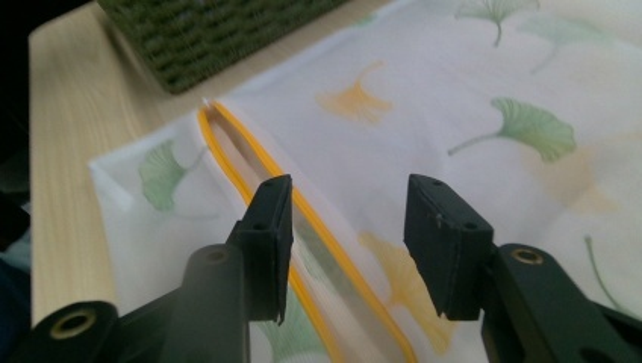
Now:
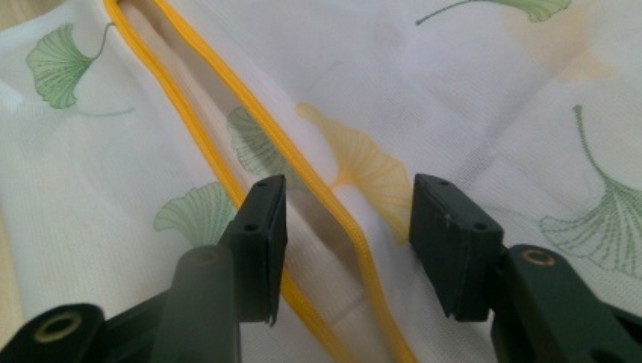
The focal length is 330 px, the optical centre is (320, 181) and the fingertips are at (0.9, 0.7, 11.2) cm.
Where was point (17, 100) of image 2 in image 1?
[129, 202]
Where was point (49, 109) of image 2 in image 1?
[152, 211]
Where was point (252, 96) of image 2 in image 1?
[311, 210]
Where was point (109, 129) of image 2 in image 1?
[199, 230]
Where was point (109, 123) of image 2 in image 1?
[199, 225]
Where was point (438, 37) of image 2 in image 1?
[467, 167]
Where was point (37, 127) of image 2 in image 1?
[143, 225]
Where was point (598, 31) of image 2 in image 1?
[602, 171]
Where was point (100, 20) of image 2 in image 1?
[197, 141]
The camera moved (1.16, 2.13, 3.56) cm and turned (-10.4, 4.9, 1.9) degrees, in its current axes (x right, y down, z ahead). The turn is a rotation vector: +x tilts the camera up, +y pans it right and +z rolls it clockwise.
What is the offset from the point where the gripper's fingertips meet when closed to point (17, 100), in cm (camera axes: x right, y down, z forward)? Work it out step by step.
Same point in image 1: (129, 202)
Lens distortion: small
Corrected for the turn = (129, 202) rotated by (10.4, -4.9, -1.9) degrees = (88, 149)
Parallax in x = 88 - 17 = 71 px
Pixels from centre = 88 - 320 = -232 px
Depth = (focal length · move right - pixels from centre · move ahead) / parallax = (330 · 1.16 - (-232) · 3.56) / 71 = (382.8 - (-825.92)) / 71 = 1208.72 / 71 = 17.0 cm
Right of the camera = (x - centre x) · depth / focal length = (17 - 320) · 17.0 / 330 = -15.6 cm
Down from the camera = (y - centre y) · depth / focal length = (100 - 181) · 17.0 / 330 = -4.2 cm
From the fingertips = (right, down, depth) - fingertips = (-15.6, -4.2, 17.0) - (0.9, 0.7, 11.2) = (-16.5, -4.9, 5.8) cm
Between the fingers? no
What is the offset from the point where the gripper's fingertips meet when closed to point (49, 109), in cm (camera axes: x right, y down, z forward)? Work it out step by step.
Same point in image 1: (152, 211)
Lens distortion: small
Corrected for the turn = (152, 211) rotated by (10.4, -4.9, -1.9) degrees = (115, 157)
Parallax in x = 115 - 49 = 66 px
Pixels from centre = 115 - 320 = -205 px
Depth = (focal length · move right - pixels from centre · move ahead) / parallax = (330 · 1.16 - (-205) · 3.56) / 66 = (382.8 - (-729.8)) / 66 = 1112.6 / 66 = 16.9 cm
Right of the camera ≈ -14.1 cm
Down from the camera ≈ -3.7 cm
From the fingertips = (right, down, depth) - fingertips = (-14.1, -3.7, 16.9) - (0.9, 0.7, 11.2) = (-15.0, -4.4, 5.7) cm
Between the fingers? no
